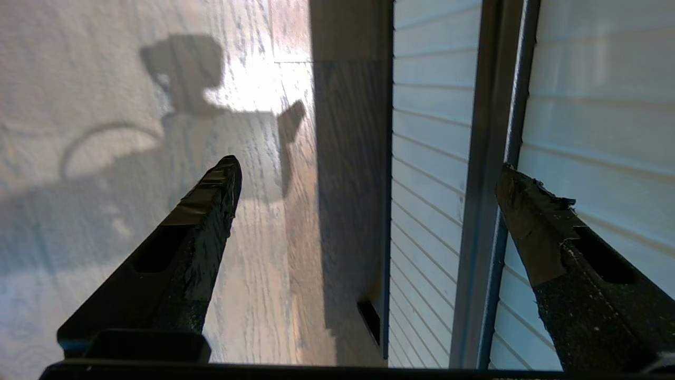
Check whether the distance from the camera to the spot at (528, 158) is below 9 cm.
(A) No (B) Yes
(A)
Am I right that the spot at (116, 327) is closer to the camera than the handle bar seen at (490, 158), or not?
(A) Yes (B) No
(A)
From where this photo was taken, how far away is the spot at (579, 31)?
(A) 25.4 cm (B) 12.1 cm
(B)
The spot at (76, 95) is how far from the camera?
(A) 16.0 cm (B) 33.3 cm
(B)
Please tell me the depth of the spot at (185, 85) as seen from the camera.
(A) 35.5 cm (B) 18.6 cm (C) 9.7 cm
(A)
